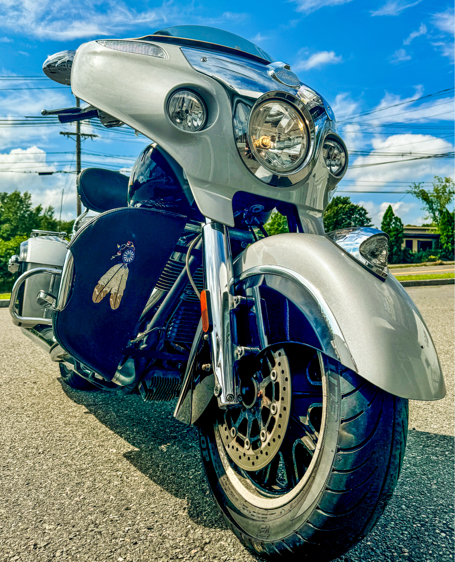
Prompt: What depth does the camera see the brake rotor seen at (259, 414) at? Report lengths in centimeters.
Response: About 133.2 centimeters.

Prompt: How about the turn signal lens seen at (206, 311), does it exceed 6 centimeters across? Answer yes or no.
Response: No

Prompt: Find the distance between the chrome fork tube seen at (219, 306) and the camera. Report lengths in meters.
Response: I'd say 1.367 meters.

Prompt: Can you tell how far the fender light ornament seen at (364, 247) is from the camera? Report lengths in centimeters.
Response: It's roughly 128.0 centimeters from the lens.

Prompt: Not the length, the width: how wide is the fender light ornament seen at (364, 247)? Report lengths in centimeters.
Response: It measures about 7.6 centimeters.

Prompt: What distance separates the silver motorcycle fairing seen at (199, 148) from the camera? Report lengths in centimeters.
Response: Close to 144.1 centimeters.

